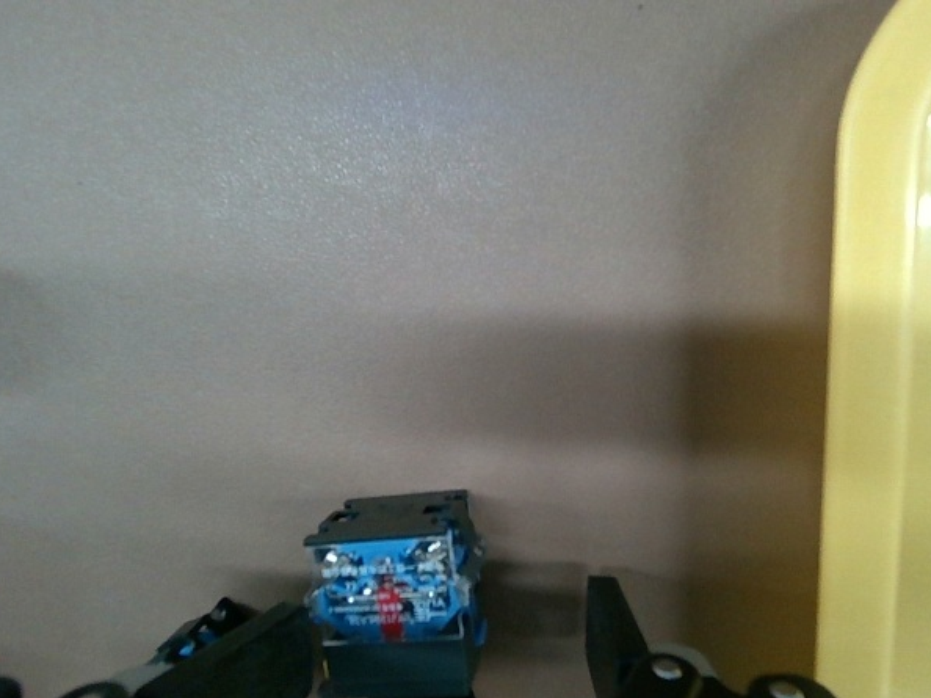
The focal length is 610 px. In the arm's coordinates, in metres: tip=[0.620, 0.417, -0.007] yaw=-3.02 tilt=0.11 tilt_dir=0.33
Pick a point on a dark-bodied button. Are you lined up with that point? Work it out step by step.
Dark-bodied button: at (395, 596)
Spot straight below the gripper: (451, 599)
Gap right in the picture ≈ -0.007 m
Gap up in the picture ≈ 0.016 m
Picture right, in the arm's axes = (cos(yaw), sin(yaw)) = (cos(-3.02), sin(-3.02)) = (-0.993, -0.121)
Picture up, in the arm's axes = (-sin(yaw), cos(yaw)) = (0.121, -0.993)
Move = gap right × picture right + gap up × picture up = -0.007 × (-0.993, -0.121) + 0.016 × (0.121, -0.993) = (0.009, -0.015) m
Goal = tip + move = (0.620, 0.417) + (0.009, -0.015) = (0.629, 0.402) m
Distance to move = √(0.009² + (-0.015)²) = 0.017 m
Lined up (within 0.02 m)? 0.017 < 0.02, so yes
